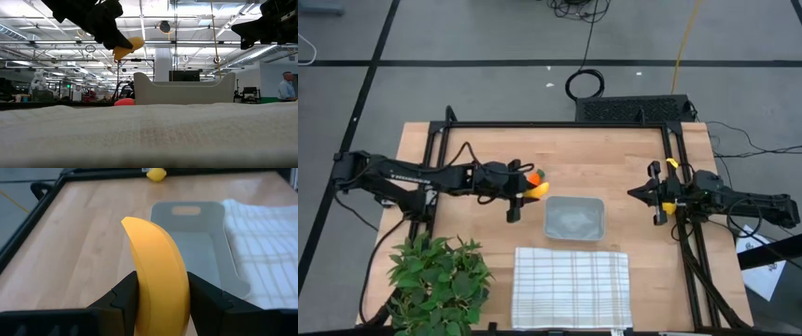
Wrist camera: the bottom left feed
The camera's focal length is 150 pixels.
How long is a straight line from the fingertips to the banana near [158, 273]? 28 millimetres away.
